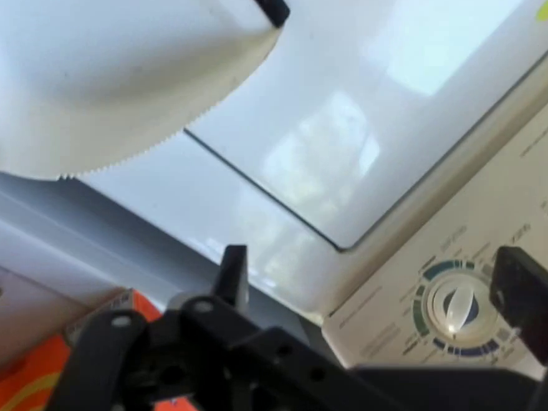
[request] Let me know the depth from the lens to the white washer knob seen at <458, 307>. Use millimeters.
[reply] Roughly 444 mm.
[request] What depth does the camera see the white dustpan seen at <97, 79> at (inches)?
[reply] 13 in.
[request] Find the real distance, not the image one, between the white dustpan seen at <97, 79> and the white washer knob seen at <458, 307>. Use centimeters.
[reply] It's about 38 cm.
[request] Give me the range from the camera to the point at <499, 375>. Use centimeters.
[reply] Maybe 9 cm.
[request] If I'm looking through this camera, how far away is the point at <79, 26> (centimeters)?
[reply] Estimated at 32 cm.
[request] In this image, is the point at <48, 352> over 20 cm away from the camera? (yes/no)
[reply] yes
